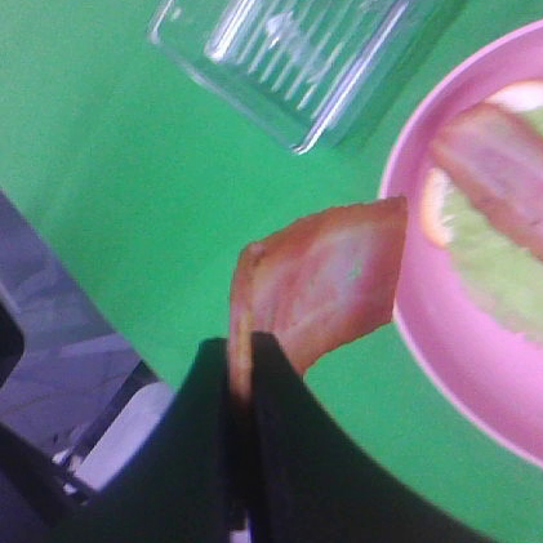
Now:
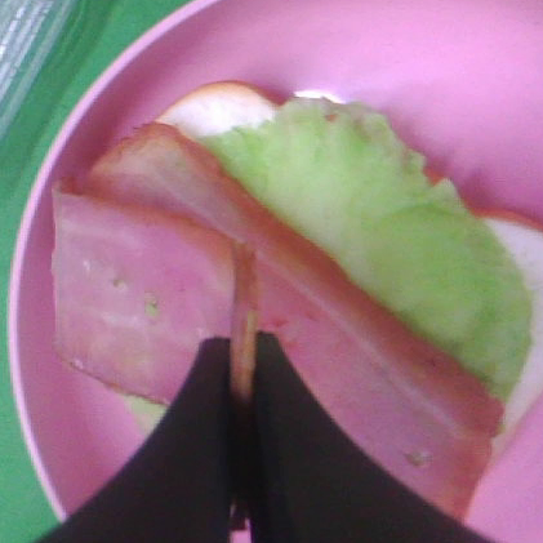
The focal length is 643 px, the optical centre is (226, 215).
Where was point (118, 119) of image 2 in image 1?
[452, 102]
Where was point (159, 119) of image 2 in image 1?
[486, 100]
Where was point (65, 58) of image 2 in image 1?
[406, 66]
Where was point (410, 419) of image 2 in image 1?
out of view
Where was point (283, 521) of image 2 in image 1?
on the gripper
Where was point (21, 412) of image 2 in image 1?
hidden
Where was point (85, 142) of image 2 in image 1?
[431, 116]
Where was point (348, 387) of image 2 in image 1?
out of view
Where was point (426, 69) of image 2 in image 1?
out of view
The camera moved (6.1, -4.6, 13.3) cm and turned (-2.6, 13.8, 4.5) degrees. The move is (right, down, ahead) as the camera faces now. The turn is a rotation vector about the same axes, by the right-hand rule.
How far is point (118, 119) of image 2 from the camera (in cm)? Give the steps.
In image 1: (452, 102)
Lens distortion: small
Without the rotation = (452, 102) rotated by (2.6, -13.8, -4.5) degrees = (280, 67)
Shift in x = 280 - 118 = 162 px
Pixels from centre = 280 - 226 = 54 px
Depth = (focal length * move right - pixels from centre * move ahead) / shift = (643 * 6.1 - 54 * 13.3) / 162 = (3922.3 - 718.2) / 162 = 3204.1 / 162 = 19.8 cm
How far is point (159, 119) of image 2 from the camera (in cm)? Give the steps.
In image 1: (486, 100)
Lens distortion: small
Without the rotation = (486, 100) rotated by (2.6, -13.8, -4.5) degrees = (310, 64)
Shift in x = 310 - 159 = 151 px
Pixels from centre = 310 - 226 = 84 px
Depth = (focal length * move right - pixels from centre * move ahead) / shift = (643 * 6.1 - 84 * 13.3) / 151 = (3922.3 - 1117.2) / 151 = 2805.1 / 151 = 18.6 cm
